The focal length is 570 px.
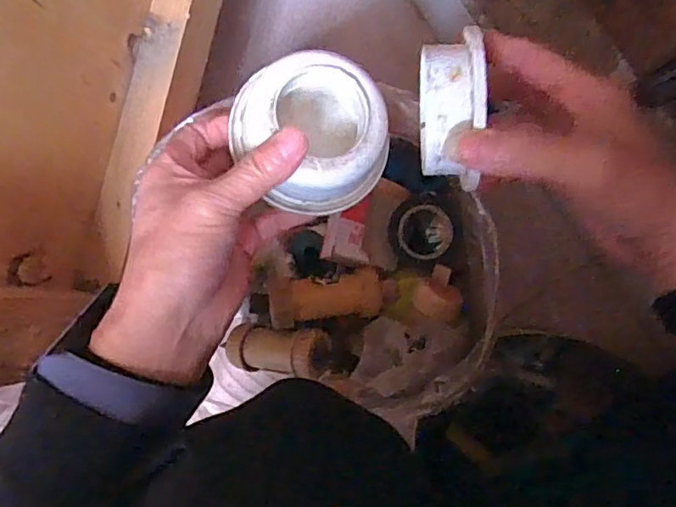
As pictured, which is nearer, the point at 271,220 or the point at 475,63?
the point at 475,63

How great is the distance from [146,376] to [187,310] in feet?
0.12

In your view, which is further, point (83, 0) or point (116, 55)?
point (116, 55)

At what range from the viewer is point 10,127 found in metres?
0.32

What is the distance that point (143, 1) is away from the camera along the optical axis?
1.350ft

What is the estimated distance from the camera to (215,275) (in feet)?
0.97

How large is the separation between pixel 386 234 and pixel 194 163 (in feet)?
0.61

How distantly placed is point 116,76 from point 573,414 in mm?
457

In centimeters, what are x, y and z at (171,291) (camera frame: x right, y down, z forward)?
(-8.1, 1.8, 28.4)

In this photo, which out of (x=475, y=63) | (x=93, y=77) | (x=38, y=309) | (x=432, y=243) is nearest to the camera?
(x=475, y=63)

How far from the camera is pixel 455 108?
27.2cm

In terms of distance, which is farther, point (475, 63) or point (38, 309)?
point (38, 309)

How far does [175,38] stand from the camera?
416mm

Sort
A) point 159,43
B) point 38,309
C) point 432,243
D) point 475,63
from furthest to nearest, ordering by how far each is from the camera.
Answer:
point 432,243, point 159,43, point 38,309, point 475,63

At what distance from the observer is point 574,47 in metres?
0.44

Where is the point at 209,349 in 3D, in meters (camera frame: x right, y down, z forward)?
(-0.069, 0.052, 0.311)

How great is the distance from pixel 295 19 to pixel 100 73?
302 mm

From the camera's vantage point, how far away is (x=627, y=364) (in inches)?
18.48

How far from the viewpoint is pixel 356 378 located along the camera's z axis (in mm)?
415

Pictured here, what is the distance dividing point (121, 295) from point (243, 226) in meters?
0.09

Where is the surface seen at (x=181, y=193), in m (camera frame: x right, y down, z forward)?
(-0.079, -0.030, 0.295)

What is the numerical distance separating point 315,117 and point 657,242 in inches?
8.17

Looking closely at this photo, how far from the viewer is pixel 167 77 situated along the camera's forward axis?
1.367 feet
